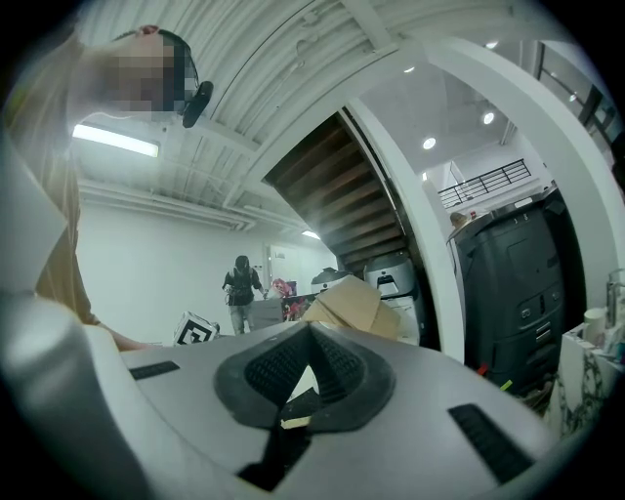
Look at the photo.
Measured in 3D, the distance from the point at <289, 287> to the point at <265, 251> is 186 cm.
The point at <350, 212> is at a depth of 223 cm.
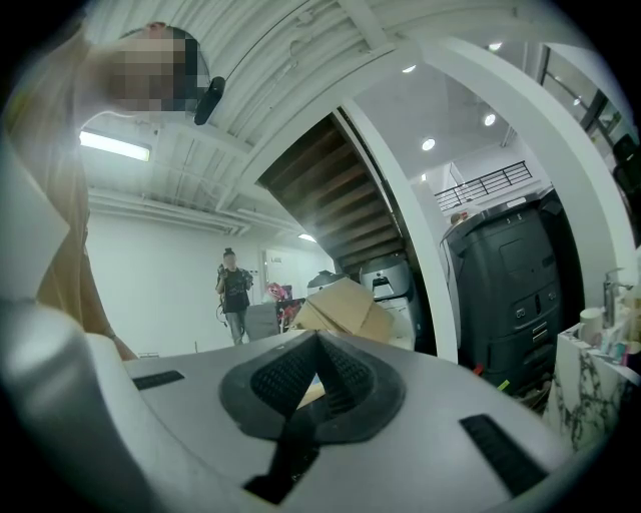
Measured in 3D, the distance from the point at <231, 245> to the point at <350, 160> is 266 cm.
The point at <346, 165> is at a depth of 171 cm.
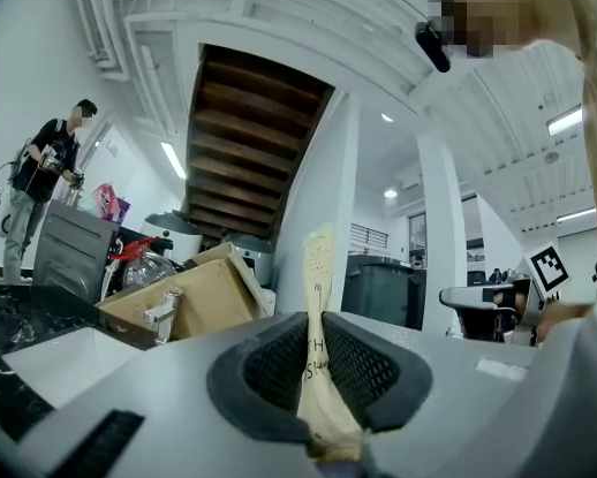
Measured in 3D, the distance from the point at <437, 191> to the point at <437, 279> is 74 cm.
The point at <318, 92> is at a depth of 136 cm.
